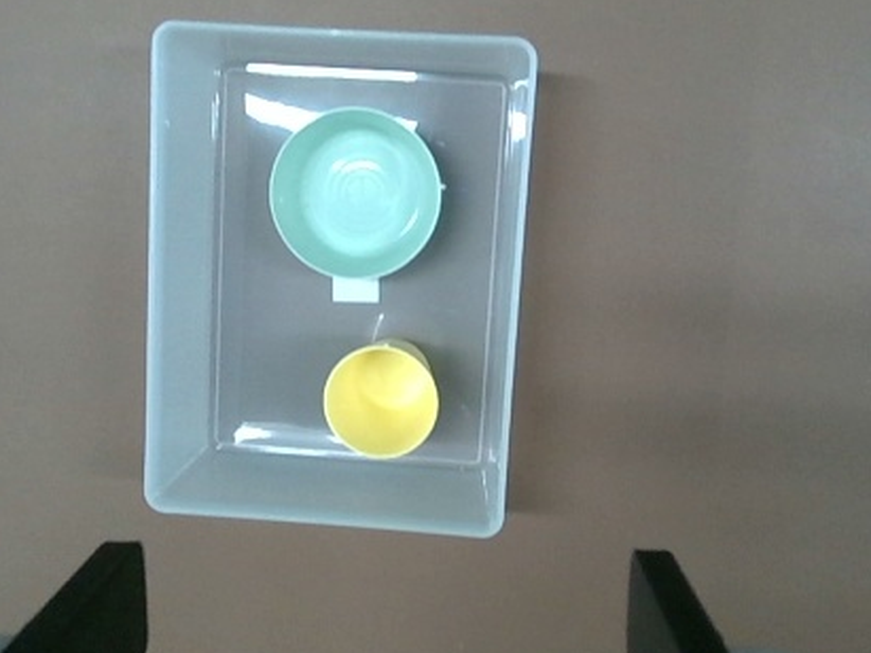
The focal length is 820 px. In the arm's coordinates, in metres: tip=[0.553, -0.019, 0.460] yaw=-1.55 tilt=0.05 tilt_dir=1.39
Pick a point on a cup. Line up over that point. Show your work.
Cup: at (380, 397)
Going straight down, the gripper lands at: (457, 318)
Gap right in the picture ≈ -0.053 m
Gap up in the picture ≈ -0.049 m
Picture right, in the arm's axes = (cos(yaw), sin(yaw)) = (cos(-1.55), sin(-1.55)) = (0.021, -1.000)
Picture up, in the arm's axes = (-sin(yaw), cos(yaw)) = (1.000, 0.021)
Move = gap right × picture right + gap up × picture up = -0.053 × (0.021, -1.000) + (-0.049) × (1.000, 0.021) = (-0.050, 0.052) m
New position = tip + move = (0.553, -0.019) + (-0.050, 0.052) = (0.503, 0.033) m
Distance to move = √((-0.050)² + 0.052²) = 0.072 m
Lined up before moving (within 0.02 m)? 0.072 ≥ 0.02, so no
